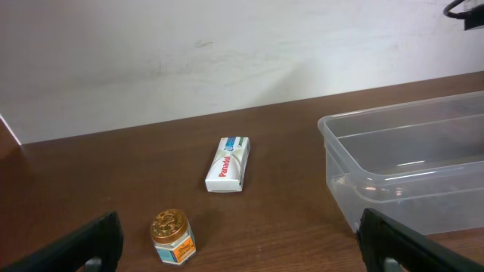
Input: Determine the 3D coordinates of the jar in the camera frame, defined as x right, y up, z backward, and express them in mm.
Output: (-72, -99, -248)
